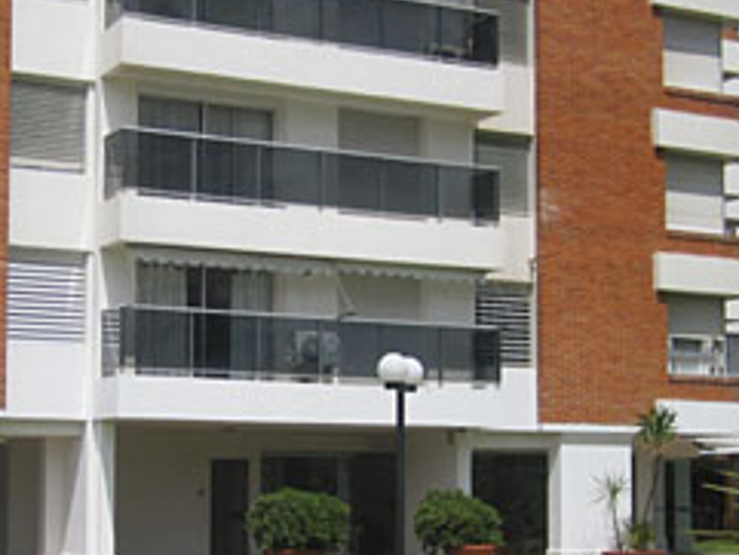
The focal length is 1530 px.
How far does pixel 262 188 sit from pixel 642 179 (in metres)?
9.02

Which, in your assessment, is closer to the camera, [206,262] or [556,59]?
[206,262]

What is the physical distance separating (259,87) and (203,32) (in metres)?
1.46

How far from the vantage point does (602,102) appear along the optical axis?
3142cm

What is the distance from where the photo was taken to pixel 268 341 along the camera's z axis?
2574cm

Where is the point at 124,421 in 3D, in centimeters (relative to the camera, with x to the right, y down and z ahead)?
(-411, 241, 2532)

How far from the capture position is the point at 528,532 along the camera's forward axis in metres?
31.1

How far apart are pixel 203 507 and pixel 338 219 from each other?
6.85 metres

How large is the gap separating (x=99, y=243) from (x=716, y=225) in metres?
14.3

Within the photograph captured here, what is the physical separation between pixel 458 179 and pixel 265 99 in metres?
3.85

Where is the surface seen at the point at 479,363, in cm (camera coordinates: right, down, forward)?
(197, 156, 2792)

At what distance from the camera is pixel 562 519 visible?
97.3 ft

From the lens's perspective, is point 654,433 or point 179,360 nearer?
point 179,360

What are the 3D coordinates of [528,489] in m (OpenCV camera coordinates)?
(3.20, 4.29, 31.21)

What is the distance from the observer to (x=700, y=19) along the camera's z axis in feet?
111

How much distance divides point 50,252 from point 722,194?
50.4 ft

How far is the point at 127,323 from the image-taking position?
24.6 meters

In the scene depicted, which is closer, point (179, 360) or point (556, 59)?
point (179, 360)

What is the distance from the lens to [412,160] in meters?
27.8

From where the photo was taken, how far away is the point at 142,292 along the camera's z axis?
84.4 ft

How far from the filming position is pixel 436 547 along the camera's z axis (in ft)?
85.8
